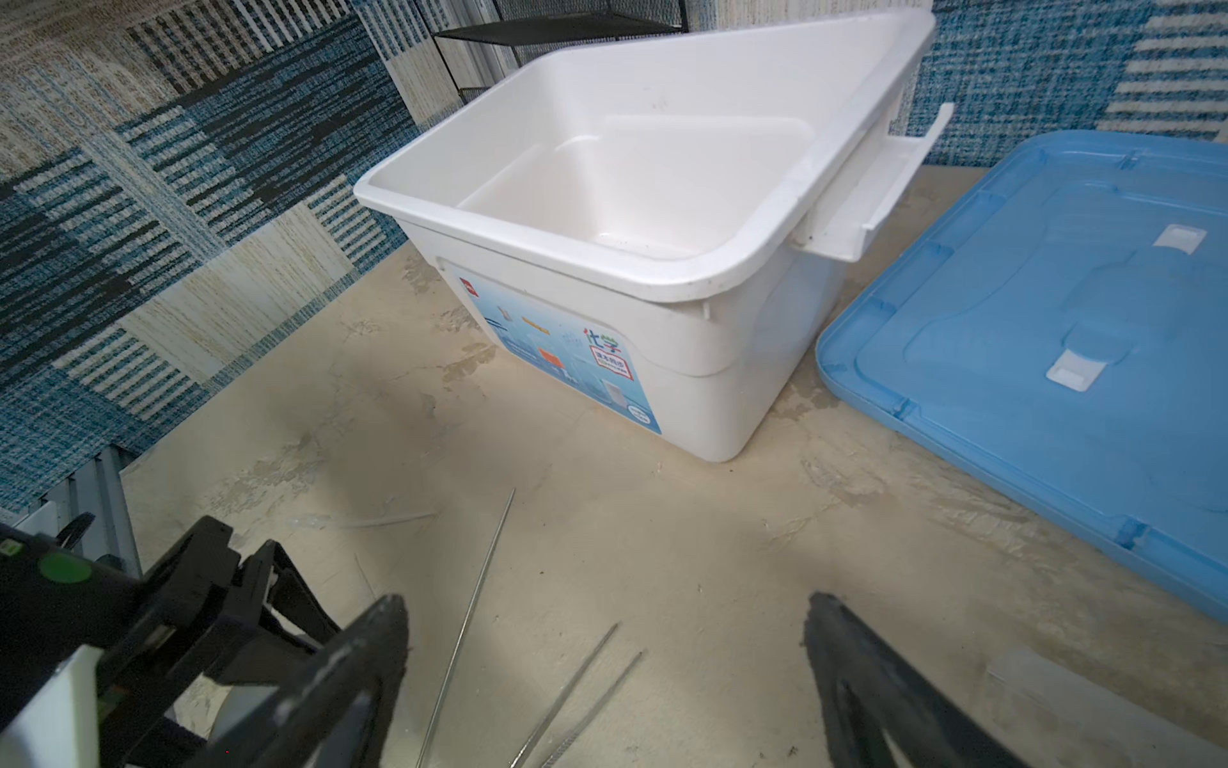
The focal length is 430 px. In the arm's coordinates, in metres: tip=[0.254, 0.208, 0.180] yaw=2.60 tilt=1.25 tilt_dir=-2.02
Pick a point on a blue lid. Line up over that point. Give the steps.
Blue lid: at (1033, 345)
Where the gripper would land: (697, 736)
Offset right in the image ≈ 0.243 m
Offset up in the image ≈ 0.173 m
Image right, in the arm's axes = (cos(yaw), sin(yaw)) = (cos(2.60), sin(2.60)) = (-0.857, 0.516)
Image up, in the arm's axes = (-sin(yaw), cos(yaw)) = (-0.516, -0.857)
Move = offset right * image right + offset up * image up = 0.243 * (-0.857, 0.516) + 0.173 * (-0.516, -0.857) = (-0.298, -0.023) m
Goal = tip + move = (0.254, 0.208) + (-0.298, -0.023) = (-0.044, 0.185) m
Length of the move = sqrt((-0.298)^2 + (-0.023)^2) = 0.299 m
Lined up already (within 0.02 m)? 0.299 >= 0.02, so no
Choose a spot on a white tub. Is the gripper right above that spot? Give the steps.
White tub: at (641, 206)
Where the gripper would land: (697, 736)
Offset right in the image ≈ 0.012 m (as if seen from straight overhead; perspective puts the point's pixel left of the landing spot)
Offset up in the image ≈ 0.401 m
Image right, in the arm's axes = (cos(yaw), sin(yaw)) = (cos(2.60), sin(2.60)) = (-0.857, 0.516)
Image up, in the arm's axes = (-sin(yaw), cos(yaw)) = (-0.516, -0.857)
Move = offset right * image right + offset up * image up = 0.012 * (-0.857, 0.516) + 0.401 * (-0.516, -0.857) = (-0.217, -0.337) m
Goal = tip + move = (0.254, 0.208) + (-0.217, -0.337) = (0.037, -0.129) m
Length of the move = sqrt((-0.217)^2 + (-0.337)^2) = 0.401 m
Lined up (within 0.02 m)? 0.401 >= 0.02, so no
